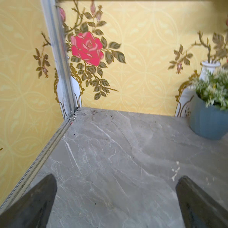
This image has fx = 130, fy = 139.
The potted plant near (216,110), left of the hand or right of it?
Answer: right
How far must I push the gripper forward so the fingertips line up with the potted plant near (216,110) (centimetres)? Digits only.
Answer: 25.5
